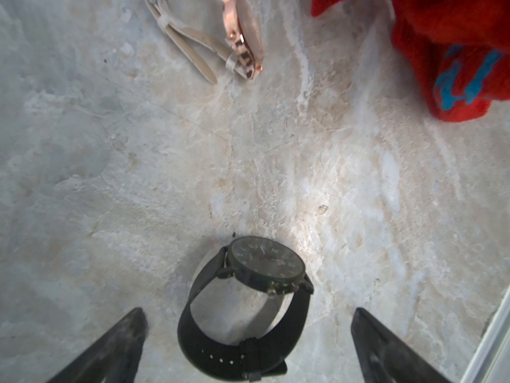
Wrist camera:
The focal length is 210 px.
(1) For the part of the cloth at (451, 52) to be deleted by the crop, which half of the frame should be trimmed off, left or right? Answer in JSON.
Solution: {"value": "right"}
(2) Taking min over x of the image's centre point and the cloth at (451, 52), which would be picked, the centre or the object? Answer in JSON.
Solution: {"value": "the centre"}
